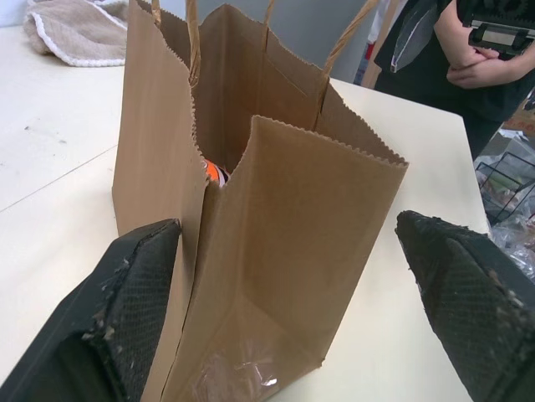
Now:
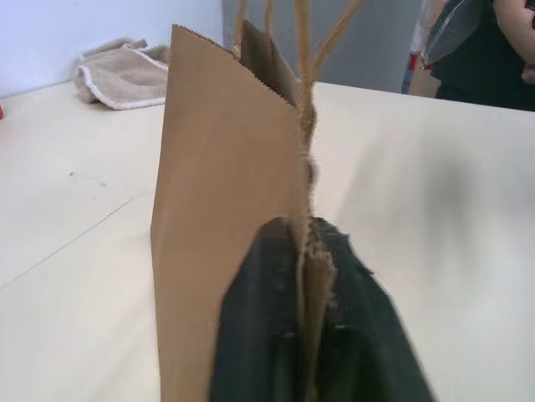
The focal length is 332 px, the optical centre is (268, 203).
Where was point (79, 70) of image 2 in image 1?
[30, 17]
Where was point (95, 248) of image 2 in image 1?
[57, 202]
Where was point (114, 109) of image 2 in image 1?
[69, 65]
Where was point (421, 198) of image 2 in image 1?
hidden
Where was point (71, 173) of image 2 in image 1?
[26, 127]
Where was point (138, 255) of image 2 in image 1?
[99, 210]
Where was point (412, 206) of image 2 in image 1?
hidden
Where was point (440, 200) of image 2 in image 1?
hidden
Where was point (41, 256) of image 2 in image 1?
[1, 207]
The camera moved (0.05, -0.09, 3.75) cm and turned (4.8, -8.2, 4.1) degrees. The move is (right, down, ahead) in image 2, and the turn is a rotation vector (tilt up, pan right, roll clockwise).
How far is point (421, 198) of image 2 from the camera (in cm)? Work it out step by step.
In image 1: hidden, so can't triangulate
Depth ≈ 31.4 cm
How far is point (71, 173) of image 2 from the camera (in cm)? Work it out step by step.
In image 1: (26, 127)
Lens distortion: small
Corrected for the turn = (26, 127) rotated by (-4.8, 8.2, -4.1) degrees = (91, 175)
Disparity in x = 91 − 71 = 20 px
Pixels from centre = 91 − 268 = -177 px
Depth = (focal length × move right − pixels from centre × move ahead) ÷ disparity = (332 × 0.05 − (-177) × 3.75) ÷ 20 = (16.6 − (-663.75)) ÷ 20 = 680.35 ÷ 20 = 34.0 cm
